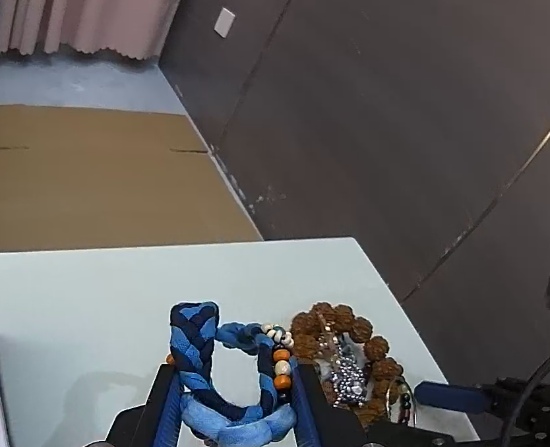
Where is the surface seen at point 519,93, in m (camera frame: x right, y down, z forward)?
(0.403, -0.223, 0.557)

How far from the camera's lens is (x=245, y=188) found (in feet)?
3.76

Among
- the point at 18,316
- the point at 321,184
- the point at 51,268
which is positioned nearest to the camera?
the point at 18,316

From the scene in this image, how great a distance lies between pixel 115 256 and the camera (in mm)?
254

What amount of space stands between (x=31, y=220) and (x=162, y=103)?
2.533ft

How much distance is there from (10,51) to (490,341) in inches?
70.87

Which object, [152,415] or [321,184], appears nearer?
[152,415]

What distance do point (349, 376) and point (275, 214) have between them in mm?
809

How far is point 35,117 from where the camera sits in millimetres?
1036

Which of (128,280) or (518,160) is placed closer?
(128,280)

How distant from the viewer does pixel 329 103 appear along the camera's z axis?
893 millimetres

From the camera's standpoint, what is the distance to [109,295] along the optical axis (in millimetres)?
230

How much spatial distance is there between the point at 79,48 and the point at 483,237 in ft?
4.93

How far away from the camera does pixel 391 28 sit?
74.8 centimetres

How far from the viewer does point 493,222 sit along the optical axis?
23.76 inches

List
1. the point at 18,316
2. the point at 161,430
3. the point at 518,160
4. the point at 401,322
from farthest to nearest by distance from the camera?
the point at 518,160
the point at 401,322
the point at 18,316
the point at 161,430

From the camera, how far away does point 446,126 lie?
0.67 metres

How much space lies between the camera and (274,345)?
0.13 metres

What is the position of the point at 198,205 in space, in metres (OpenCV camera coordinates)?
(-0.201, -0.049, 1.065)

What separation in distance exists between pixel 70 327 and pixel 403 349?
0.25m

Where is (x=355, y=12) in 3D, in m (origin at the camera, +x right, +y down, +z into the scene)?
(0.190, -0.479, 0.818)

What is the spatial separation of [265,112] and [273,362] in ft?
3.32

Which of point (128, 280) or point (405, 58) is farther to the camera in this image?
point (405, 58)
